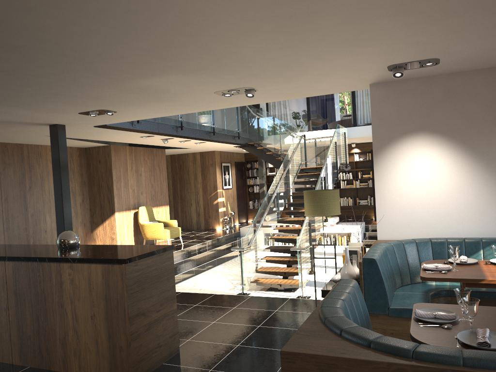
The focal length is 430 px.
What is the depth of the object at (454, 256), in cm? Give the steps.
Edges: (451, 245), (454, 267)
Physical size ~ 21.7 cm
Size in the image = sqrt((454 - 451)**2 + (267 - 245)**2) = 22 px
Depth = focal length * physical size / size in the image = 430 * 21.7 / 22 = 424.1 cm
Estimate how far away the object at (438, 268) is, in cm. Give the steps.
Edges: (421, 267), (451, 268)
Physical size ~ 29.0 cm
Size in the image = sqrt((451 - 421)**2 + (268 - 267)**2) = 30 px
Depth = focal length * physical size / size in the image = 430 * 29.0 / 30 = 415.7 cm
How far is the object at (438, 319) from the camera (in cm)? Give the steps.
Edges: (414, 315), (458, 319)
Physical size ~ 28.5 cm
Size in the image = sqrt((458 - 414)**2 + (319 - 315)**2) = 44 px
Depth = focal length * physical size / size in the image = 430 * 28.5 / 44 = 278.5 cm
